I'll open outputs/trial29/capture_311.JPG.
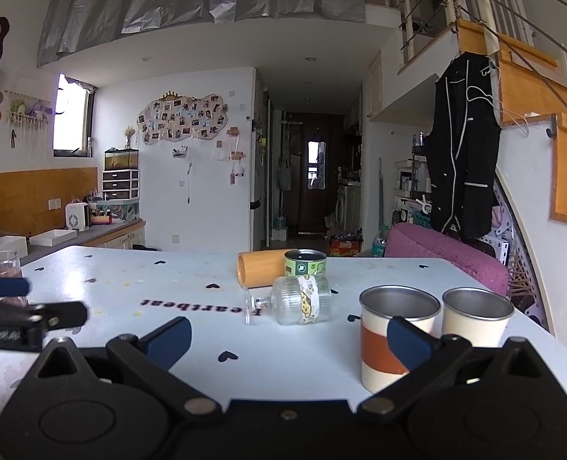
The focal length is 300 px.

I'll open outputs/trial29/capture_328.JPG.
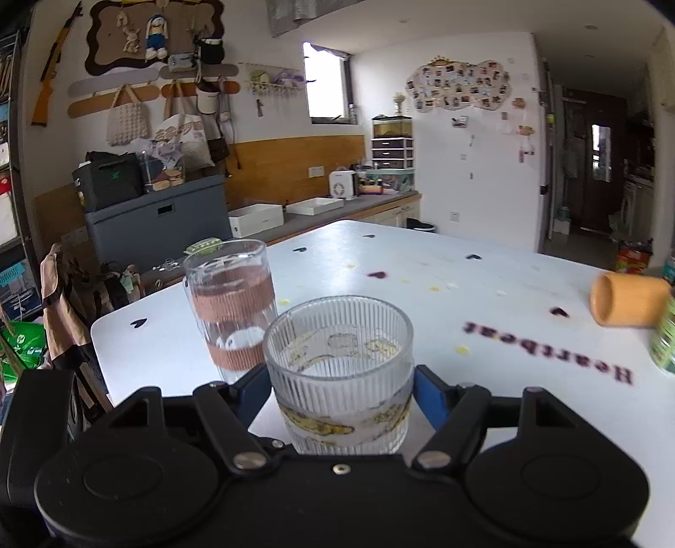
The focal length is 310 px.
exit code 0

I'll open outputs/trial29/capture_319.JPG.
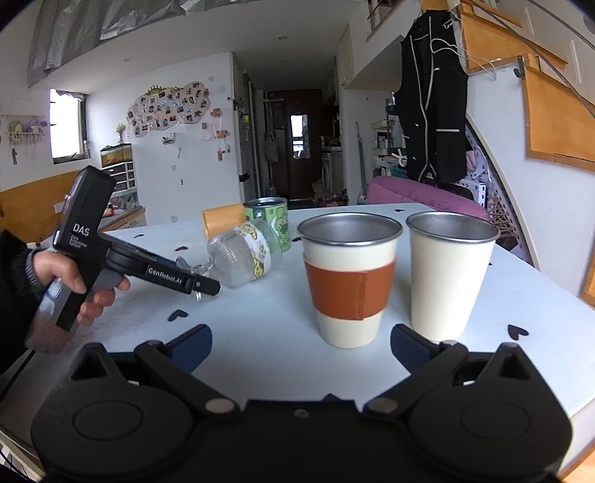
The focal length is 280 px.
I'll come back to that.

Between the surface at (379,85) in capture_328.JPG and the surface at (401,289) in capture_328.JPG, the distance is 287 cm.
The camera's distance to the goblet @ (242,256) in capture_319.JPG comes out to 34 cm.
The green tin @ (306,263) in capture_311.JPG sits 51 cm from the camera.
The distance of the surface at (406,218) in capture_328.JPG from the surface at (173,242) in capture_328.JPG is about 192 cm.
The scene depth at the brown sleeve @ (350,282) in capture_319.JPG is 20 cm.
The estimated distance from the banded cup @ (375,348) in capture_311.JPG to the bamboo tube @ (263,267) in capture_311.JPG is 34 cm.
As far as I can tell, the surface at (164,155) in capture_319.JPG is 243 cm from the camera.
